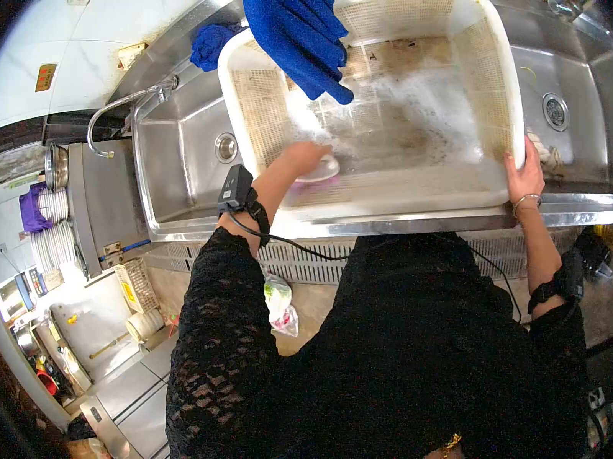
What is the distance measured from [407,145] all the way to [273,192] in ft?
1.09

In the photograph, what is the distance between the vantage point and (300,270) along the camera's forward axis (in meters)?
1.65

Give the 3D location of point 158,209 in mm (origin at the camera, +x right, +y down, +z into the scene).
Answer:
(-582, -75, 797)

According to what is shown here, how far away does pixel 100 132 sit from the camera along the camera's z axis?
1.14 metres

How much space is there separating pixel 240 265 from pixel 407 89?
0.50m

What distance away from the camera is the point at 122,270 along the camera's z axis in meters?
2.66

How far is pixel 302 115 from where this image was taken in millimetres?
560

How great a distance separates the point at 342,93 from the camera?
13.84 inches

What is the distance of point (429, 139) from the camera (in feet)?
1.49

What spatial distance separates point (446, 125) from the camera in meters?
0.43

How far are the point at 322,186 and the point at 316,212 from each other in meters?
0.10

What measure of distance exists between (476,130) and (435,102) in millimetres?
115

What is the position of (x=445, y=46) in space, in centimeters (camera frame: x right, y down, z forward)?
(31.6, -42.6, 34.9)

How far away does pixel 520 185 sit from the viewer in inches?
10.70

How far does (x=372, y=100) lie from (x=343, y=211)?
28.2 cm

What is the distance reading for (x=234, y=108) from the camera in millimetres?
434

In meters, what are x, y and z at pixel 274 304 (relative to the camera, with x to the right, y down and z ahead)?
(-0.235, 0.553, 1.669)
